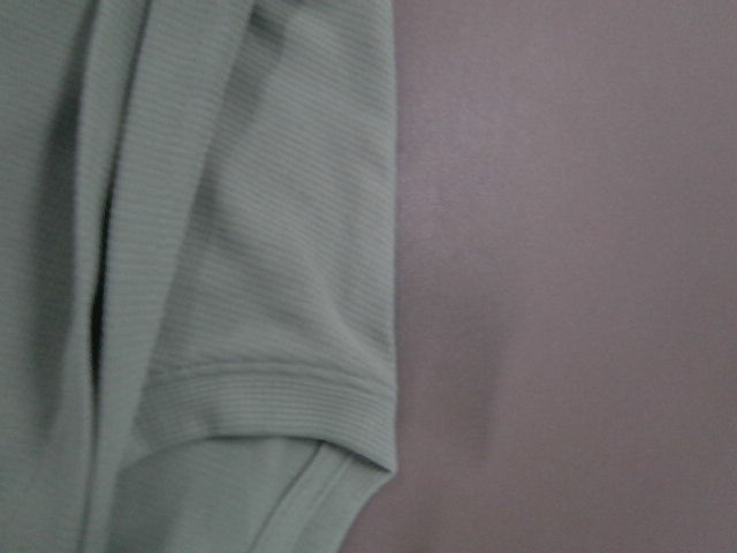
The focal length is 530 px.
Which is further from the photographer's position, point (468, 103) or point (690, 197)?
point (690, 197)

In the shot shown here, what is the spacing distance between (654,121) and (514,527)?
0.601ft

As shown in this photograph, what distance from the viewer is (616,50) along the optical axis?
9.34 inches

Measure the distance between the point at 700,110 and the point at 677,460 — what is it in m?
0.160

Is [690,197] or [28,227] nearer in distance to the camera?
[28,227]

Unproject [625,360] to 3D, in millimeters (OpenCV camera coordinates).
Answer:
(103, 34, 215)

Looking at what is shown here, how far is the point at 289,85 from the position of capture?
18.1 centimetres

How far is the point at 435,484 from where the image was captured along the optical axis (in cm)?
17.8

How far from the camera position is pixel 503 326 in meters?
0.197

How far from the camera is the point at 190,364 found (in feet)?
0.514

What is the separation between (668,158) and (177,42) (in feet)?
0.683

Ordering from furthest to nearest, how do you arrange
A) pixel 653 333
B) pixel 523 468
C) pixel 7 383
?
pixel 653 333
pixel 523 468
pixel 7 383

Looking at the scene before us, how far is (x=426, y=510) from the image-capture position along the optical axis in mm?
176

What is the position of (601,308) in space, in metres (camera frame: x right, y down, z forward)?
(0.093, 0.013, 0.214)

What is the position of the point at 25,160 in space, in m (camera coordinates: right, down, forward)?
(-0.097, -0.032, 0.150)

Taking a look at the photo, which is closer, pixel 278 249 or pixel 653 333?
pixel 278 249

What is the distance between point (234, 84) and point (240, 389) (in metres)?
0.098

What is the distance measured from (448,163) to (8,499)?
0.170 metres

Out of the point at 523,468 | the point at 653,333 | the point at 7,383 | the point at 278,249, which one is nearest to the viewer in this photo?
the point at 7,383

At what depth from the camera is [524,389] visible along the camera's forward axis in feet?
0.642

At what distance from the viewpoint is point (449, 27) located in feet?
0.682

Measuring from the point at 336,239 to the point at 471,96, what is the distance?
0.082 meters

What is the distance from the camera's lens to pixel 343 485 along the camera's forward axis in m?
0.167
